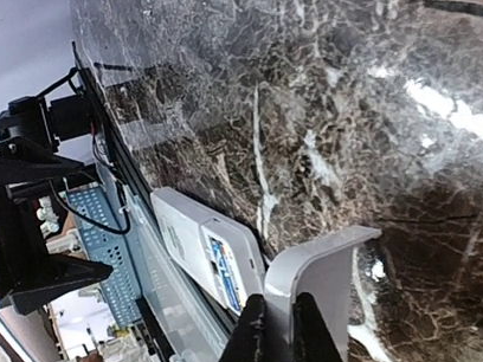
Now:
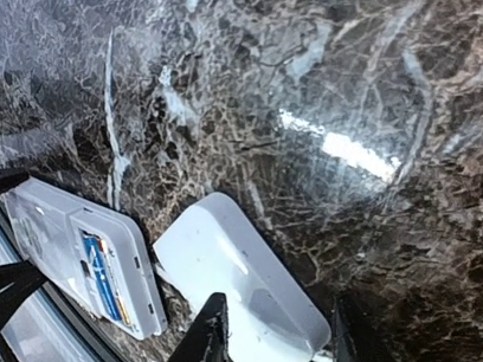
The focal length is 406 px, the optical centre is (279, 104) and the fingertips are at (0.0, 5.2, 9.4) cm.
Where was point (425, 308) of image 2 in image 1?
out of view
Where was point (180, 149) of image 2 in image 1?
[324, 204]
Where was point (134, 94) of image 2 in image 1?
[281, 146]
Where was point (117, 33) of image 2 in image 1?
[263, 88]
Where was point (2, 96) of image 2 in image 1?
[156, 111]
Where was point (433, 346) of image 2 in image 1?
out of view
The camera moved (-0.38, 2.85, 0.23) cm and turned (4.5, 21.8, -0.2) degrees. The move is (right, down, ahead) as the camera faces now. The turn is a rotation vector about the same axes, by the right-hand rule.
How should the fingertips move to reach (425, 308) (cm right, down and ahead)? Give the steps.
In image 1: out of view, so can't triangulate
Depth ≈ 8.1 cm
Right of the camera ≈ 3.4 cm
Down from the camera ≈ 4.7 cm
Offset = (right, down, depth) - fingertips = (3.4, 4.7, 8.1) - (0.0, 5.2, 9.4) = (3.4, -0.5, -1.3) cm
Between the fingers? maybe
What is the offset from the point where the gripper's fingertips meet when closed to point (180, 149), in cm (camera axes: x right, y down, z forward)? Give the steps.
In image 1: (324, 204)
Lens distortion: small
With the camera's turn undone = (324, 204) rotated by (-4.5, -21.8, 0.2) degrees = (165, 243)
Parallax in y = 243 - 149 = 94 px
Pixels from centre = 243 - 104 = 139 px
Depth = (focal length * move down - pixels from centre * move ahead) / parallax = (406 * 2.85 - 139 * 0.23) / 94 = (1157.1 - 31.97) / 94 = 1125.13 / 94 = 12.0 cm
Right of the camera = (x - centre x) * depth / focal length = (180 - 279) * 12.0 / 406 = -2.9 cm
Down from the camera = (y - centre y) * depth / focal length = (149 - 104) * 12.0 / 406 = 1.3 cm
Offset = (right, down, depth) - fingertips = (-2.9, 1.3, 12.0) - (0.0, 5.2, 9.4) = (-2.9, -3.9, 2.6) cm
Between the fingers? no
